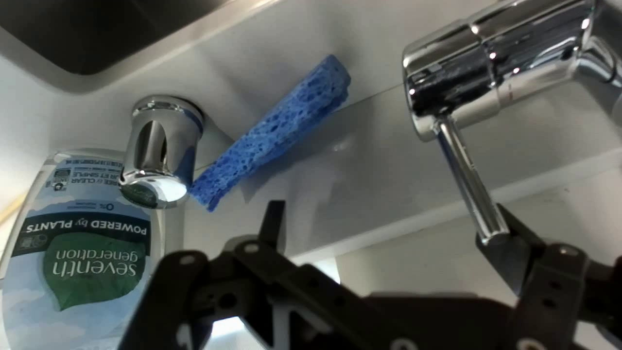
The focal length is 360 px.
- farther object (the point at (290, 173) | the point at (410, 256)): point at (290, 173)
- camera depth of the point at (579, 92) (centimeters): 20
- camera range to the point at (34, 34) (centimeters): 22
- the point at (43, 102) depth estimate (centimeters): 22
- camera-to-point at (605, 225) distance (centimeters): 20
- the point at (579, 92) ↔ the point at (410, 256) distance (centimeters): 13
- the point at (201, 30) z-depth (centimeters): 21
